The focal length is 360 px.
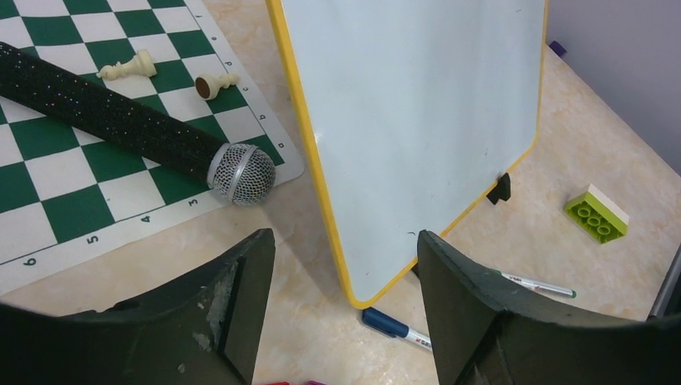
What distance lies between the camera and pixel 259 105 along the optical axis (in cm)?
37.0

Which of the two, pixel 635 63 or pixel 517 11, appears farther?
pixel 635 63

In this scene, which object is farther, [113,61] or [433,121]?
[113,61]

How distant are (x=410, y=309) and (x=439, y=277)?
22.6 cm

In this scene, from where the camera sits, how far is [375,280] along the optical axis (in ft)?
0.941

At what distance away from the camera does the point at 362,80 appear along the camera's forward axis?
0.740 ft

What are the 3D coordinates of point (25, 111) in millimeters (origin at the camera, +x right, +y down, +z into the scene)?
(-252, -65, 286)

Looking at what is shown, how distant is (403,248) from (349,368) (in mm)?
105

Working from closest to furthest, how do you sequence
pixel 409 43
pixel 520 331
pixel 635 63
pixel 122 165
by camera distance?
1. pixel 520 331
2. pixel 409 43
3. pixel 122 165
4. pixel 635 63

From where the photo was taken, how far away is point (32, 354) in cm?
4.0

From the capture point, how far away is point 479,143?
0.362 meters

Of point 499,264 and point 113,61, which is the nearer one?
point 113,61

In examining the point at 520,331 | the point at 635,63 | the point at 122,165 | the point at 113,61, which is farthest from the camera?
the point at 635,63

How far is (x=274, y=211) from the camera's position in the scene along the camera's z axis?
0.321 m

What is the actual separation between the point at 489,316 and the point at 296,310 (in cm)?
23.5

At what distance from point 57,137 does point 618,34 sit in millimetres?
842

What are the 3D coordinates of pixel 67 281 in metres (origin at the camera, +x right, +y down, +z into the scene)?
(-0.186, 0.061, 0.244)

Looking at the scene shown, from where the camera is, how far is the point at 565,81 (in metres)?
0.629

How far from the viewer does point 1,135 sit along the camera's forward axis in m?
0.272

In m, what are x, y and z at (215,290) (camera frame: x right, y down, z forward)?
(-0.030, 0.024, 0.086)

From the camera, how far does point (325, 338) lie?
0.285m

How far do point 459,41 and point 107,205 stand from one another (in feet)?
1.007

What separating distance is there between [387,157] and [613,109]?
67.2 cm
